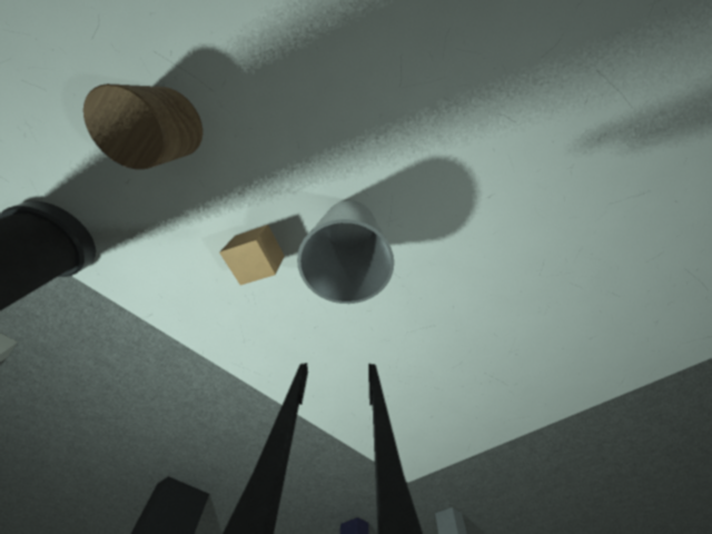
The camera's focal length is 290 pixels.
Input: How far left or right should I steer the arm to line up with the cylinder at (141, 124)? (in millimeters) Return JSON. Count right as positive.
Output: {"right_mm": -158}
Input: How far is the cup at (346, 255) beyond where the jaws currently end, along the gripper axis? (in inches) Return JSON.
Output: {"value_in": 7.6}
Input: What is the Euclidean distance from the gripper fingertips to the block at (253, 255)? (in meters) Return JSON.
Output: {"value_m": 0.197}
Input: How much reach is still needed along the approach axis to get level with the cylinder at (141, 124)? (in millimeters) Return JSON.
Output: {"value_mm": 143}
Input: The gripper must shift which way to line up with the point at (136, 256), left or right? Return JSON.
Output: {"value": "left"}
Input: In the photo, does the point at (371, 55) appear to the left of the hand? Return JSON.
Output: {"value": false}
